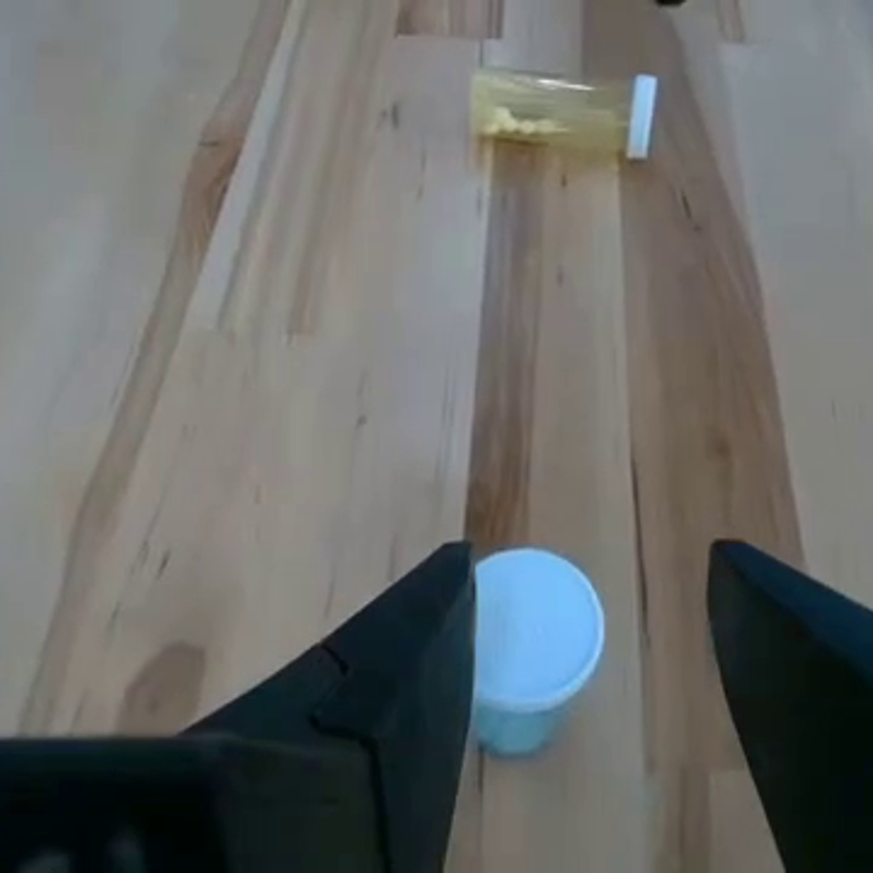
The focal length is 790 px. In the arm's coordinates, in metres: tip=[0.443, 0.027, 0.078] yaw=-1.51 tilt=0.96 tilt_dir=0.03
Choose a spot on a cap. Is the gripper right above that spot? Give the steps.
Cap: pixel (532, 636)
Where the gripper would land: (588, 633)
Gap right in the picture ≈ -0.010 m
Gap up in the picture ≈ -0.001 m
Picture right, in the arm's axes = (cos(yaw), sin(yaw)) = (cos(-1.51), sin(-1.51)) = (0.061, -0.998)
Picture up, in the arm's axes = (-sin(yaw), cos(yaw)) = (0.998, 0.061)
Move = gap right · picture right + gap up · picture up = -0.010 · (0.061, -0.998) + (-0.001) · (0.998, 0.061) = (-0.002, 0.010) m
New position = tip + move = (0.443, 0.027) + (-0.002, 0.010) = (0.441, 0.037) m
Distance to move = √((-0.002)² + 0.010²) = 0.010 m
Lined up (within 0.02 m)? 0.010 < 0.02, so yes
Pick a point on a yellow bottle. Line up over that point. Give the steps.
Yellow bottle: pixel (563, 110)
Where the gripper would land: (588, 633)
Gap right in the picture ≈ 0.004 m
Gap up in the picture ≈ 0.209 m
Picture right, in the arm's axes = (cos(yaw), sin(yaw)) = (cos(-1.51), sin(-1.51)) = (0.061, -0.998)
Picture up, in the arm's axes = (-sin(yaw), cos(yaw)) = (0.998, 0.061)
Move = gap right · picture right + gap up · picture up = 0.004 · (0.061, -0.998) + 0.209 · (0.998, 0.061) = (0.209, 0.009) m
New position = tip + move = (0.443, 0.027) + (0.209, 0.009) = (0.652, 0.036) m
Distance to move = √(0.209² + 0.009²) = 0.209 m
Already lined up (within 0.02 m)? 0.209 ≥ 0.02, so no
